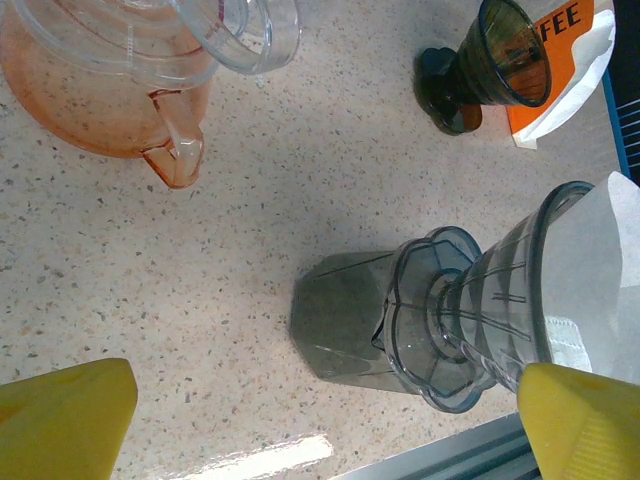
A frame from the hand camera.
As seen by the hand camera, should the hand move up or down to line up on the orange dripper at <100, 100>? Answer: Up
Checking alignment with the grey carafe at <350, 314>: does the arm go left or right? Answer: Right
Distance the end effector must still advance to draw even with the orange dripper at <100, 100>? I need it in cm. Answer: 17 cm
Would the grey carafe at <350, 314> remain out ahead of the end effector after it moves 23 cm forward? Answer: No
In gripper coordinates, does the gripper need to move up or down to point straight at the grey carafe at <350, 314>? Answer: Down
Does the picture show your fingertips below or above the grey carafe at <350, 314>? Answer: Below
